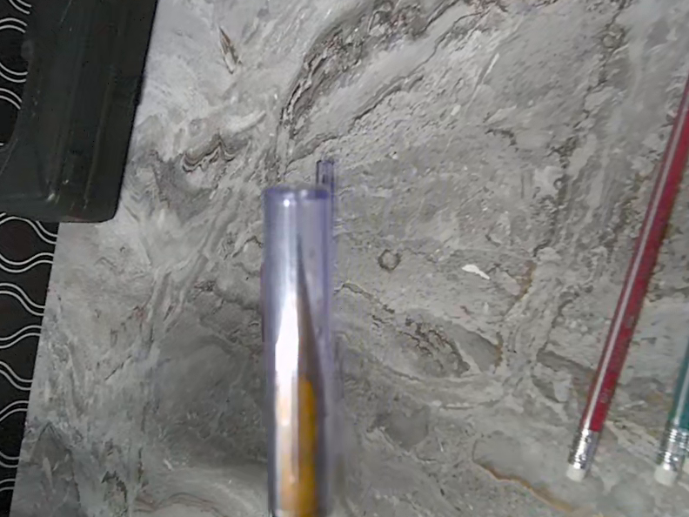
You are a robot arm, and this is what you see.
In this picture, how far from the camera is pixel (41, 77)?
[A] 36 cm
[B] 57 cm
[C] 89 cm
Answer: [B] 57 cm
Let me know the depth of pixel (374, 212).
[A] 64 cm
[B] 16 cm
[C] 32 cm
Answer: [C] 32 cm
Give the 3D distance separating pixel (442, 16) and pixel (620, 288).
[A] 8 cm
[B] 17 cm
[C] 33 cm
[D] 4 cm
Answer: [B] 17 cm
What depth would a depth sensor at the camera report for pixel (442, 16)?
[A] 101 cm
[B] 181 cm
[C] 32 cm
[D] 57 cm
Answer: [C] 32 cm
